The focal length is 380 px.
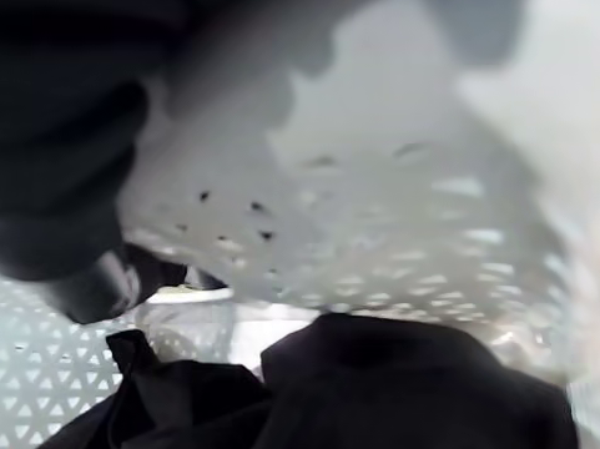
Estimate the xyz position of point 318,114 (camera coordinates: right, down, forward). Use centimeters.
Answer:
(0.3, -1.8, 6.0)

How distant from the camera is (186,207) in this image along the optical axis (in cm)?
8.3

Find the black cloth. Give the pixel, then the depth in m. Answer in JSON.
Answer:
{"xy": [372, 402], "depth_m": 0.140}

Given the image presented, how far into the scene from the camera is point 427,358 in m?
0.16

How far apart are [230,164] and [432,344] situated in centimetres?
13.0

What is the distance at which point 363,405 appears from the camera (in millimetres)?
139

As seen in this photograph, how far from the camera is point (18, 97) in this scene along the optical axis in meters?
0.04

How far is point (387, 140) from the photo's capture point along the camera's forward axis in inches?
2.51

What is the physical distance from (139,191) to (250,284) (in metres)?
0.06

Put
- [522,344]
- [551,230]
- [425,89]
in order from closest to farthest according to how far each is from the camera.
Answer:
[425,89]
[551,230]
[522,344]

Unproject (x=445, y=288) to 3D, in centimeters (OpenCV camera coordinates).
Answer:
(4.6, 2.0, 12.4)

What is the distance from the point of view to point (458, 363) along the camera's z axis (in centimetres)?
15.7

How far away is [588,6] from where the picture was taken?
1.93 inches

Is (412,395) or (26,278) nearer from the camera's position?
(26,278)

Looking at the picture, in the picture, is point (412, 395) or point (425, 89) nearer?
point (425, 89)

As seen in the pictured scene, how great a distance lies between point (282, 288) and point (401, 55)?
93 millimetres

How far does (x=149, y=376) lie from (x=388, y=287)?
0.386 ft

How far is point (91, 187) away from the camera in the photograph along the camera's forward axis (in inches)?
2.35
